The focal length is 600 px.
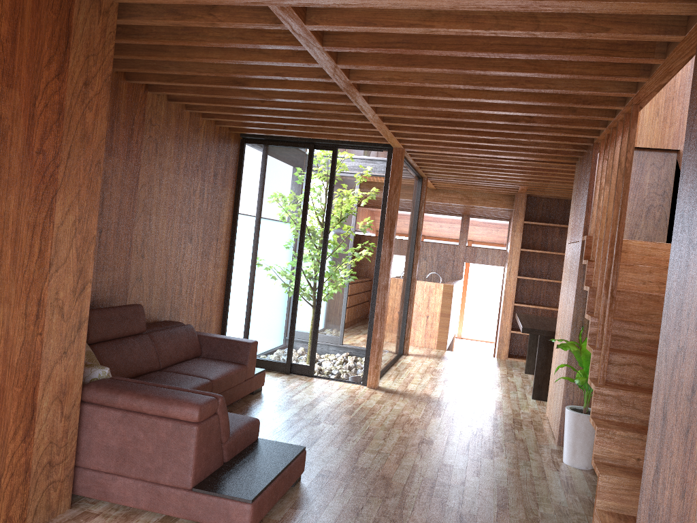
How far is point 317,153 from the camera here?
5.94 meters

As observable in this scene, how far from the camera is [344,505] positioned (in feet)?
10.2

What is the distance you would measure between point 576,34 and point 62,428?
108 inches

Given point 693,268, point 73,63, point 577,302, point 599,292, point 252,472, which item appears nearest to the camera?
point 693,268

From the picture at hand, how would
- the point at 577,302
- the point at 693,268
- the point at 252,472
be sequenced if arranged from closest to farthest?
the point at 693,268 < the point at 252,472 < the point at 577,302

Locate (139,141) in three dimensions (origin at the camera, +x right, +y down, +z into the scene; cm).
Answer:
(-159, -90, 438)

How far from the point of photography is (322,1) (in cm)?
241

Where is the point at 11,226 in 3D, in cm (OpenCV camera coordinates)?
(-129, -14, 225)

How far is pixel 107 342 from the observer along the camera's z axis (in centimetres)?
385

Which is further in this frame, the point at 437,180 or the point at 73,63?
the point at 437,180

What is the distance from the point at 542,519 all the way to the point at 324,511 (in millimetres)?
1170

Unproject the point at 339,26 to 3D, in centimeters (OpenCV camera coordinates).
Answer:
(-8, -105, 267)

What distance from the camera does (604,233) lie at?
12.5ft

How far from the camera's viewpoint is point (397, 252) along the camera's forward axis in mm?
6583

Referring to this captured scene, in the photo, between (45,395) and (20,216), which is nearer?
(20,216)

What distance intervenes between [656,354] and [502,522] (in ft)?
4.65

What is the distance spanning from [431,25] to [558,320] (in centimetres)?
353

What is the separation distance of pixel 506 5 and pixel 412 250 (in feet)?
18.1

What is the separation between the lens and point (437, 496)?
11.0 ft

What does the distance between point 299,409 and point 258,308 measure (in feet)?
5.06

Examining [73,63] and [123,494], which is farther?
[123,494]

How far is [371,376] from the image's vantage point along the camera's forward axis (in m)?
5.76

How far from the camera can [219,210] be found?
5771 millimetres
